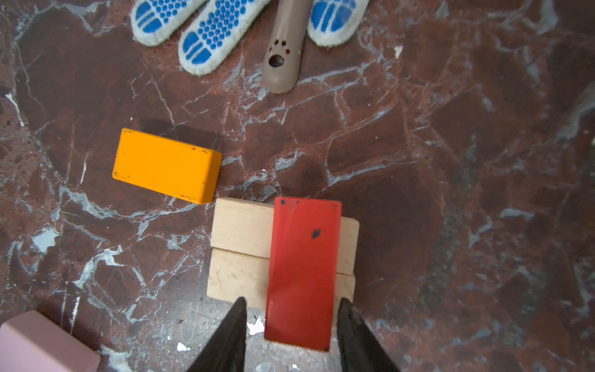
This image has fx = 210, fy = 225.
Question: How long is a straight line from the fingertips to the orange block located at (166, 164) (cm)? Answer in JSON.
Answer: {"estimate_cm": 9.6}

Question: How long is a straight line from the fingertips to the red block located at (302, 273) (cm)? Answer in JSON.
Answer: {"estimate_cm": 1.7}

